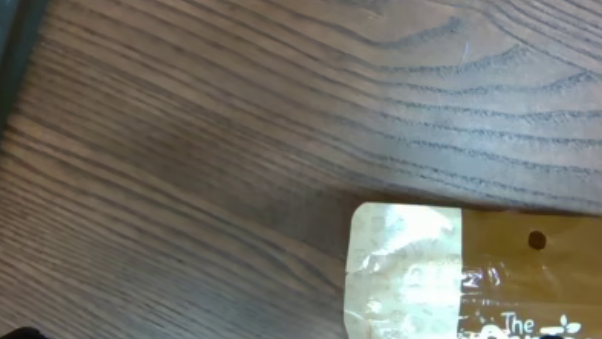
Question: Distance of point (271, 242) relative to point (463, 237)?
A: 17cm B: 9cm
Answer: B

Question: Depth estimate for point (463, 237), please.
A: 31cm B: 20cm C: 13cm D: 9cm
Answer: B

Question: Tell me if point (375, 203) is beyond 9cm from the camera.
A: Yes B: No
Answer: A

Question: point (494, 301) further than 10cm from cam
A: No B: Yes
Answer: B

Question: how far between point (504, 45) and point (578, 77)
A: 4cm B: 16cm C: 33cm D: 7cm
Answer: A

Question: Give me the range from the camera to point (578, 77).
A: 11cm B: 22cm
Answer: B

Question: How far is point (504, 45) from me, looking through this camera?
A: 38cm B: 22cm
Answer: B

